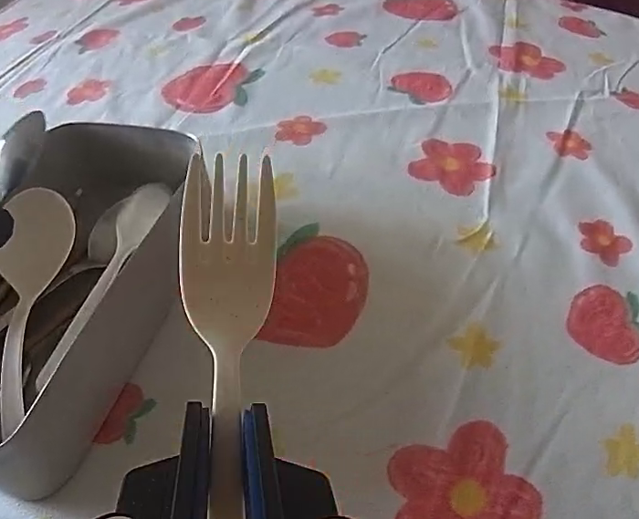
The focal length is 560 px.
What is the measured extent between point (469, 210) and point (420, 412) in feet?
0.449

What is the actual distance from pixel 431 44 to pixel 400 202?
0.219 meters

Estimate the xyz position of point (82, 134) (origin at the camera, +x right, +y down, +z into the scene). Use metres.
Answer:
(-0.147, -0.081, 0.326)

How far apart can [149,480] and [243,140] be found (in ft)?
1.054

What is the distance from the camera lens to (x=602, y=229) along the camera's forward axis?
31.6 cm

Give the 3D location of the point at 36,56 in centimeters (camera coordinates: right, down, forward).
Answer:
(-30.2, -22.9, 53.2)

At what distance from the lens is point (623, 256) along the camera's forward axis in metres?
0.302

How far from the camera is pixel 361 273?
0.301 m

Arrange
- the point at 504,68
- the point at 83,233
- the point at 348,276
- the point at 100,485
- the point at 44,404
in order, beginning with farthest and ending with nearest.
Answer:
the point at 504,68
the point at 83,233
the point at 348,276
the point at 100,485
the point at 44,404

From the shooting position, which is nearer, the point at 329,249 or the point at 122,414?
the point at 122,414

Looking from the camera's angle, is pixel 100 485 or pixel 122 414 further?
pixel 122 414

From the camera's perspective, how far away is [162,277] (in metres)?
0.271

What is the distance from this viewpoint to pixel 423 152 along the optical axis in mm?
368

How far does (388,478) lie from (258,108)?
0.946ft

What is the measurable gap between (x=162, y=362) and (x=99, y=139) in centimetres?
15.3

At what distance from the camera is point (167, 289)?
279 mm

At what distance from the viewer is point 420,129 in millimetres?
386

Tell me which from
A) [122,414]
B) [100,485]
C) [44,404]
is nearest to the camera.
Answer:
[44,404]

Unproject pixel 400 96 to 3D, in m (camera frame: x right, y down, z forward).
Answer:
(0.064, -0.124, 0.416)

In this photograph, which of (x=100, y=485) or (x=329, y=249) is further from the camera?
(x=329, y=249)

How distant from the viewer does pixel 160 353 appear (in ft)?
0.891

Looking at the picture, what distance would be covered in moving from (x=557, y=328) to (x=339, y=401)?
120 millimetres

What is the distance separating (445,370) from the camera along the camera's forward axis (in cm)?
25.9
